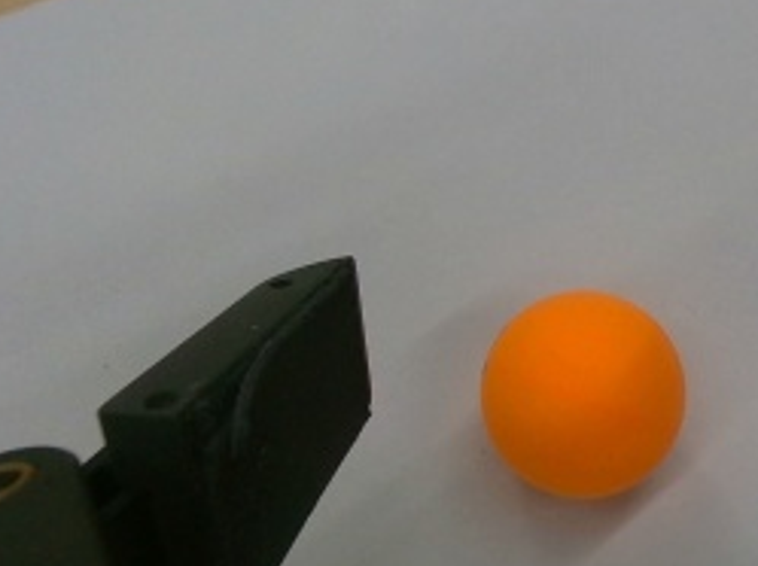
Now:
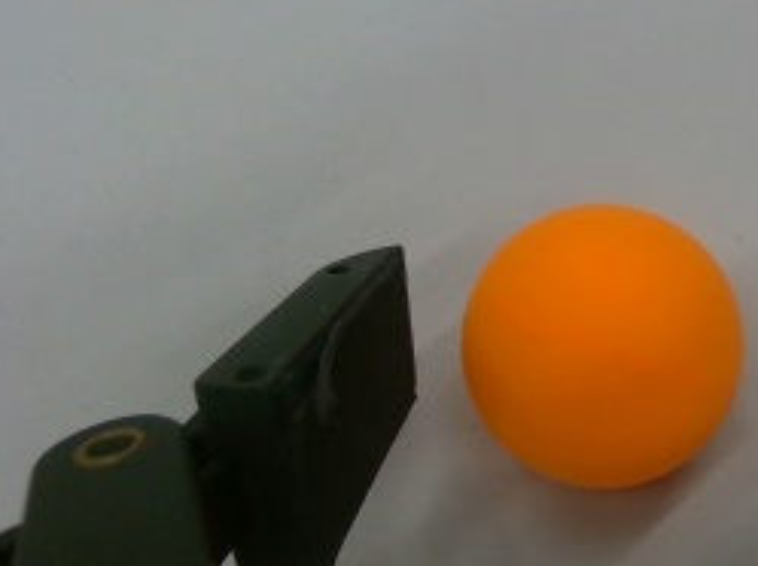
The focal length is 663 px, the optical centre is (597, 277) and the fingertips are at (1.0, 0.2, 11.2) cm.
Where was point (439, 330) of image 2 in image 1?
[457, 374]
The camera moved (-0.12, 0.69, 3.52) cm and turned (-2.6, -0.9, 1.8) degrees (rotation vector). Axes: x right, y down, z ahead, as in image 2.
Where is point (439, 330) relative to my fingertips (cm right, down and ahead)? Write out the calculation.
In image 1: (457, 374)
Lens distortion: small
Without the rotation = (457, 374) rotated by (2.6, 0.9, -1.8) degrees = (471, 347)
Shift in x = 471 - 439 = 32 px
Pixels from centre = 471 - 597 = -126 px
Depth = (focal length * move right - pixels from centre * move ahead) / shift = (663 * (-0.12) - (-126) * 3.52) / 32 = (-79.56 - (-443.52)) / 32 = 363.96 / 32 = 11.4 cm
Right of the camera = (x - centre x) * depth / focal length = (439 - 597) * 11.4 / 663 = -2.7 cm
Down from the camera = (y - centre y) * depth / focal length = (330 - 277) * 11.4 / 663 = 0.9 cm
Offset = (right, down, depth) - fingertips = (-2.7, 0.9, 11.4) - (1.0, 0.2, 11.2) = (-3.7, 0.7, 0.2) cm
Is that point where the fingertips would close? maybe
